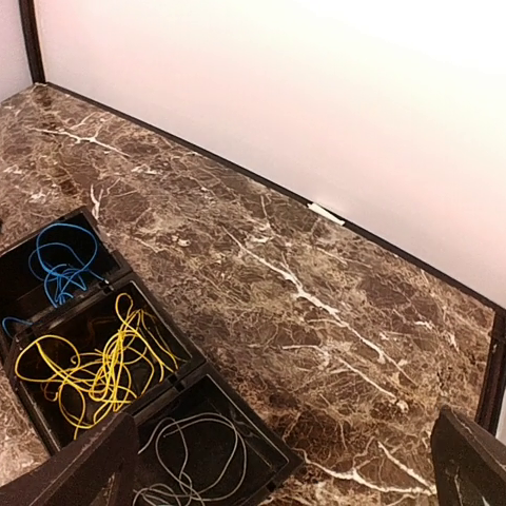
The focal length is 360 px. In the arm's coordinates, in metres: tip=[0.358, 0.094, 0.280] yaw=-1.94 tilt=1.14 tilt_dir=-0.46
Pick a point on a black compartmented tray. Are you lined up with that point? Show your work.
Black compartmented tray: at (202, 463)
Spot straight below the gripper: (233, 483)
Gap right in the image: about -0.031 m
Gap up in the image: about 0.018 m
Image right, in the arm's axes = (cos(yaw), sin(yaw)) = (cos(-1.94), sin(-1.94)) = (-0.361, -0.933)
Image up, in the arm's axes = (-sin(yaw), cos(yaw)) = (0.933, -0.361)
Move = gap right * image right + gap up * image up = -0.031 * (-0.361, -0.933) + 0.018 * (0.933, -0.361) = (0.028, 0.022) m
New position = tip + move = (0.358, 0.094) + (0.028, 0.022) = (0.386, 0.116) m
Distance to move = sqrt(0.028^2 + 0.022^2) = 0.036 m
Lined up (within 0.02 m)? 0.036 >= 0.02, so no
